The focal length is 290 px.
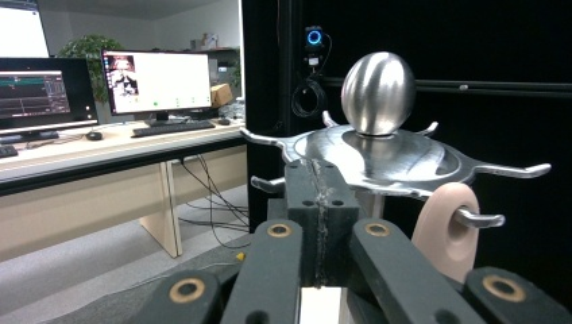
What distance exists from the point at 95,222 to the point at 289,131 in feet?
3.241

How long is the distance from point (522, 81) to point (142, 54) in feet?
5.404

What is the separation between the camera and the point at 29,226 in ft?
3.842

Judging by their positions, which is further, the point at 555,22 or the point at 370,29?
the point at 370,29

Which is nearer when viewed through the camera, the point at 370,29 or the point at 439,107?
the point at 439,107

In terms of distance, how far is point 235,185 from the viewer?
1810 mm

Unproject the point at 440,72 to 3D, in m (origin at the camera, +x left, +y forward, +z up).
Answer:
(-0.542, 1.007, 0.308)

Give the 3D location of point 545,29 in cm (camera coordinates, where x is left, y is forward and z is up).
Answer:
(-73.1, 81.2, 36.9)

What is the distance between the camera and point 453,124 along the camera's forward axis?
3.316 ft

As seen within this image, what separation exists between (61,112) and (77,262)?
82.5 centimetres

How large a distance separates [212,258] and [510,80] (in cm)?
155.3

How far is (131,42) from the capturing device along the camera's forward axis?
4485 mm

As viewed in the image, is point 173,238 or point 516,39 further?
point 173,238

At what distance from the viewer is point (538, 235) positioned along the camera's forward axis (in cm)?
91.5

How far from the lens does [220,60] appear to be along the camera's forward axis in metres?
4.530

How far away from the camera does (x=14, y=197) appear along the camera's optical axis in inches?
44.04

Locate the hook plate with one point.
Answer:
[397, 158]

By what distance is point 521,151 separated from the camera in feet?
2.958
